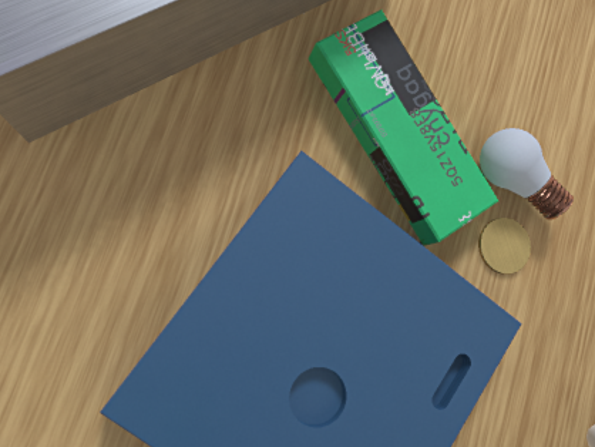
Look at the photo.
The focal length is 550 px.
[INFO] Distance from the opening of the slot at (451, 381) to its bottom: 6 mm
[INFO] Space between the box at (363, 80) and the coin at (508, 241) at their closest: 7 mm
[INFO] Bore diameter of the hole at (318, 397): 20 mm
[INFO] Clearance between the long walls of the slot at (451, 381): 7 mm
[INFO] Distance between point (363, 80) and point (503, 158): 61 mm
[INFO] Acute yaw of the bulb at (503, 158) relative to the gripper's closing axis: 42°
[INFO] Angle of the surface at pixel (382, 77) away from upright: 90°
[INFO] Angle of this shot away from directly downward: 14°
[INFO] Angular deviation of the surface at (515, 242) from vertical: 90°
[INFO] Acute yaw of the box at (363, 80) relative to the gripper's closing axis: 58°
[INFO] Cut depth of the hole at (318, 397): 5 mm
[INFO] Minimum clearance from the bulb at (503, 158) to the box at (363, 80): 4 mm
